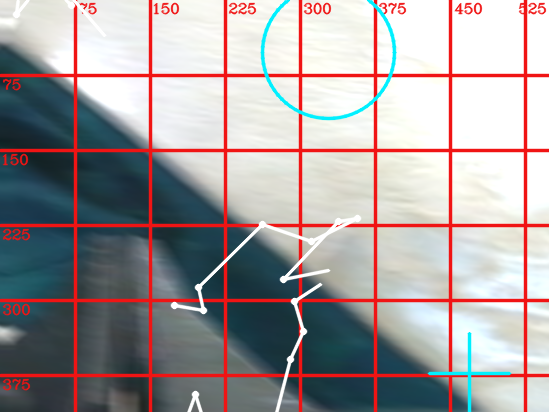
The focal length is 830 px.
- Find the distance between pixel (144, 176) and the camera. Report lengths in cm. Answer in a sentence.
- In this image, the depth of pixel (144, 176) is roughly 18.1 centimeters.
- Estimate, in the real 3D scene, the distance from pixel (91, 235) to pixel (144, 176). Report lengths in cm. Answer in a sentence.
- The distance from pixel (91, 235) to pixel (144, 176) is 1.7 centimeters.
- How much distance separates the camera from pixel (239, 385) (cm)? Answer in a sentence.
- Pixel (239, 385) appears at a camera distance of 8.5 centimeters.
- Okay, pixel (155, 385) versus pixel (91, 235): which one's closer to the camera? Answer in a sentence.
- Out of pixel (155, 385) and pixel (91, 235), closest to the camera is pixel (155, 385).
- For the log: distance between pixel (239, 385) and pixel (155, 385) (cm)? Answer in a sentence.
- The estimated distance from pixel (155, 385) to pixel (239, 385) is 0.9 centimeters.
